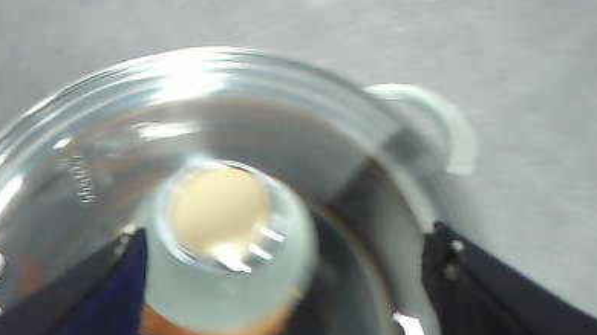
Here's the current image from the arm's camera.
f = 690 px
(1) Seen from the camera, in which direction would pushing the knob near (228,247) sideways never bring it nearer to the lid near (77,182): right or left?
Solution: right
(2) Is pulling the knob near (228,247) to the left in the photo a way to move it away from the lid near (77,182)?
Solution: no
